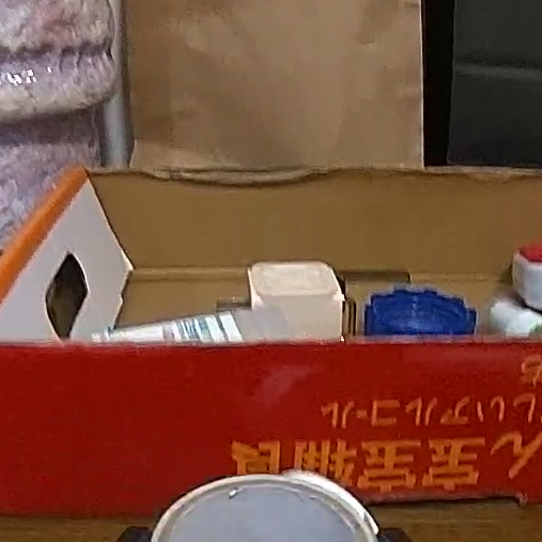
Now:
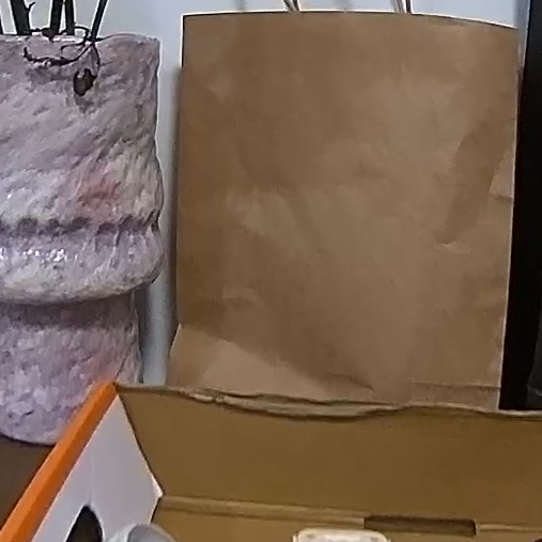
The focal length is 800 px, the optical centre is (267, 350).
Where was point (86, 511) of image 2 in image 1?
[69, 257]
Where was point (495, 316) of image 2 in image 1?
[413, 105]
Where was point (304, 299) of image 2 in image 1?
[243, 102]
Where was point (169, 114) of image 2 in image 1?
out of view
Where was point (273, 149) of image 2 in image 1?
out of view
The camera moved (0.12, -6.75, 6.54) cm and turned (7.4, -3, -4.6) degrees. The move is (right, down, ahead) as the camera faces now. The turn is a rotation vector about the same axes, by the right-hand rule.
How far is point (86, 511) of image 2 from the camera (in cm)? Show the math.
Match in image 1: (69, 257)
Lens distortion: too large to triangulate
Depth ≈ 31.5 cm
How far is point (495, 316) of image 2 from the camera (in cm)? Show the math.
Match in image 1: (413, 105)
Lens distortion: too large to triangulate
Depth ≈ 45.4 cm
